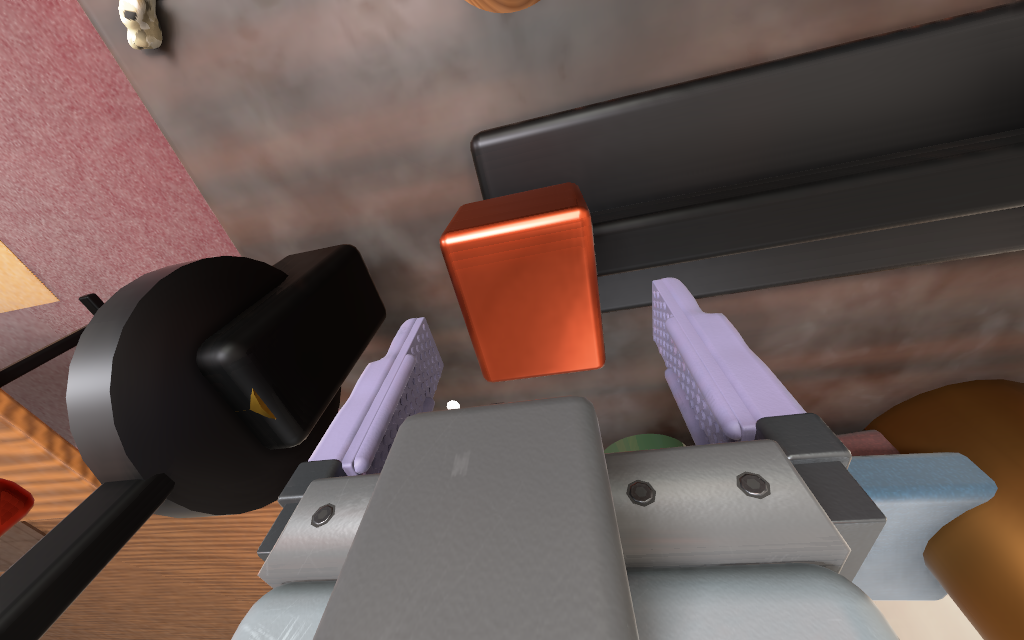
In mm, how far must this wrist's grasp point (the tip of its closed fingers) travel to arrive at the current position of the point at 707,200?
106

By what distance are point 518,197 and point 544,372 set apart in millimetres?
81

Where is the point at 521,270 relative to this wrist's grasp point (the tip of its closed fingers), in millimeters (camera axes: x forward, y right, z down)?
(-14, -8, -22)

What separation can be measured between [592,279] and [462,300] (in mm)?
54

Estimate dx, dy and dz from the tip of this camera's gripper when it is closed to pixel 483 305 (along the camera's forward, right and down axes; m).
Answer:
(-0.005, -0.024, -0.009)

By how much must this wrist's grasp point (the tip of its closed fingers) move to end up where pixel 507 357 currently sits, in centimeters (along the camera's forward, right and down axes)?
(0.9, -1.4, 1.4)

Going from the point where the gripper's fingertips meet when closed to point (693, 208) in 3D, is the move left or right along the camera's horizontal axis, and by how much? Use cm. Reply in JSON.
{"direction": "right", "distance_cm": 7.6}

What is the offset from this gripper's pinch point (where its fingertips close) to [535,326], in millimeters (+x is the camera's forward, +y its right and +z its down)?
(-1, -1, 0)

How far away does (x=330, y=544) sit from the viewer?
0.218 ft

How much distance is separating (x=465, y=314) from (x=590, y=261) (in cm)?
5.7

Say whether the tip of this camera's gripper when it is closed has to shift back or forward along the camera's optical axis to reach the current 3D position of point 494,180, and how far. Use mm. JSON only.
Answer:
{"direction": "forward", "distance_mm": 52}

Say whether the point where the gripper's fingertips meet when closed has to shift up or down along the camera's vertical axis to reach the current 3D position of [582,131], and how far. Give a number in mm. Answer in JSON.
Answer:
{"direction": "up", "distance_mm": 104}

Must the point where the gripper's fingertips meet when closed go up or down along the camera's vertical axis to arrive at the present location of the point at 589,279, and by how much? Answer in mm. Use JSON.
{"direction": "up", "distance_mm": 19}

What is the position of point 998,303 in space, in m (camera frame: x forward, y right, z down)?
(0.245, 0.329, -0.011)

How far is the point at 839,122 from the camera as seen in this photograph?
185 mm

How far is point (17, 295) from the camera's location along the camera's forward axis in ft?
4.141

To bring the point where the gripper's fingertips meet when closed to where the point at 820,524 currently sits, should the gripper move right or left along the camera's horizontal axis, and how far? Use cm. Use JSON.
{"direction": "right", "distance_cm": 3.3}

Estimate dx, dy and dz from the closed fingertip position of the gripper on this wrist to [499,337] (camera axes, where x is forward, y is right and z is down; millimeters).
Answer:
(3, -17, 5)

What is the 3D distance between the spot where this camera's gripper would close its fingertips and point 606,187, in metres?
0.103

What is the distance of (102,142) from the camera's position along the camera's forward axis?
3.210ft
